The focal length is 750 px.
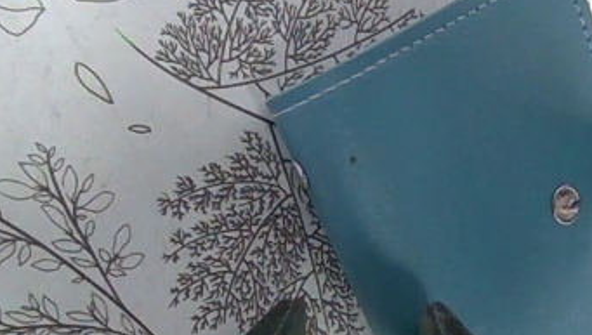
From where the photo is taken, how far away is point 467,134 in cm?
15.1

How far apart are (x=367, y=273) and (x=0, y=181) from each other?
0.223 feet

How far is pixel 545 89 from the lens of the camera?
0.159 meters

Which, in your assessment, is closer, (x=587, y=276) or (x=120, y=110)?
(x=120, y=110)

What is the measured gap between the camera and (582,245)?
0.530 feet

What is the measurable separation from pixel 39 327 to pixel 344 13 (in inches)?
3.45

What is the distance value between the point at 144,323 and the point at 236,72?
2.04 inches

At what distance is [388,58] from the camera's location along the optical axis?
144mm

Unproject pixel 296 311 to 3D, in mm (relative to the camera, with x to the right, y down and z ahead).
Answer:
(0, 26, 135)

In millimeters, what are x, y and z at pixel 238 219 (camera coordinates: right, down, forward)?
(-11, 10, 149)

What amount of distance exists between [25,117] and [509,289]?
0.327 ft

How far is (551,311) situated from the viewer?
0.157m

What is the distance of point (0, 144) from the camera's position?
132mm

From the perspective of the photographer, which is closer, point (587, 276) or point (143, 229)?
point (143, 229)

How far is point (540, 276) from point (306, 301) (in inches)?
2.02

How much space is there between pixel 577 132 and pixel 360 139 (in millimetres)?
54

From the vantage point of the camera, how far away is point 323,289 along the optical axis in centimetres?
15.6

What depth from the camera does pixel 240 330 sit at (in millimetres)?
148

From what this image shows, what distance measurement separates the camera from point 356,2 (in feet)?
0.541

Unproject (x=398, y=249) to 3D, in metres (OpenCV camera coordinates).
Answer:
(0.020, 0.016, 0.146)
